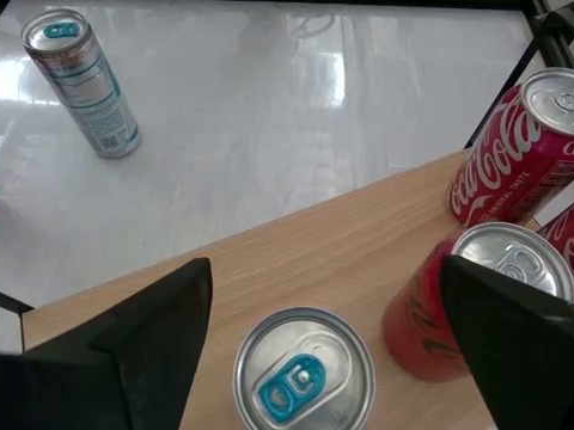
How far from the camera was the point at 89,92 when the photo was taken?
0.334 metres

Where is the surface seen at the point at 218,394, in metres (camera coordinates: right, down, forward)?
(-0.045, 0.118, 0.255)

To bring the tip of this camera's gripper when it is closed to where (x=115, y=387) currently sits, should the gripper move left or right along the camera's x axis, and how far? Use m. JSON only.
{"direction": "left", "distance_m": 0.036}

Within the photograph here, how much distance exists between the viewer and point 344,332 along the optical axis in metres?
0.148

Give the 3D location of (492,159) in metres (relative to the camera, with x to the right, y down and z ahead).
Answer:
(0.134, -0.036, 0.254)

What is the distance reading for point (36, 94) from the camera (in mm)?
455

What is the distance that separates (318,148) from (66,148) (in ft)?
0.886

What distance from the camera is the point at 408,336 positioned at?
0.725 ft

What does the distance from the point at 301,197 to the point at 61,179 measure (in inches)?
9.67

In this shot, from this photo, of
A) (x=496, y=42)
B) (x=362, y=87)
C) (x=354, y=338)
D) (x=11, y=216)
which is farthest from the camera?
(x=496, y=42)

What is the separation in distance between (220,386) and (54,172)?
29.0 cm

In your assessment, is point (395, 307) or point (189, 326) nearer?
point (189, 326)

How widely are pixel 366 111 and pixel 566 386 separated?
41.0 centimetres

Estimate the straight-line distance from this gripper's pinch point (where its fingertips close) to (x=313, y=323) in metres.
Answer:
0.047

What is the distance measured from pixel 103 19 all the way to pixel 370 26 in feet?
1.184

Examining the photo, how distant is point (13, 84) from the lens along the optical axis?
0.464m

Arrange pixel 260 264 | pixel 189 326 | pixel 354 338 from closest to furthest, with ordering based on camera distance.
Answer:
pixel 189 326 < pixel 354 338 < pixel 260 264

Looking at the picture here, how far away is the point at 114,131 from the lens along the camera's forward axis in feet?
1.243

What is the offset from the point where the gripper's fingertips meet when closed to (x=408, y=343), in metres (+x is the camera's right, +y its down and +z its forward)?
(0.059, 0.056, 0.116)

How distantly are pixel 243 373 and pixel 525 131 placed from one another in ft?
0.670

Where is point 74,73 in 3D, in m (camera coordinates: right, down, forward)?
(-0.172, -0.115, 0.315)

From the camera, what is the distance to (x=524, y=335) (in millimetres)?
75

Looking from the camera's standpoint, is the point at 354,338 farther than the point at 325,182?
No

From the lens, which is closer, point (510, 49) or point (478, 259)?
point (478, 259)

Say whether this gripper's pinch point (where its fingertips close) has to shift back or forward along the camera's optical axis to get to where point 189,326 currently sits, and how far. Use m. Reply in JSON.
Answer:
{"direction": "back", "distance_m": 0.022}

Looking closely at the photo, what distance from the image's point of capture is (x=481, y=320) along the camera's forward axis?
89 millimetres

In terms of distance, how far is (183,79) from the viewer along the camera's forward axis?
1.543ft
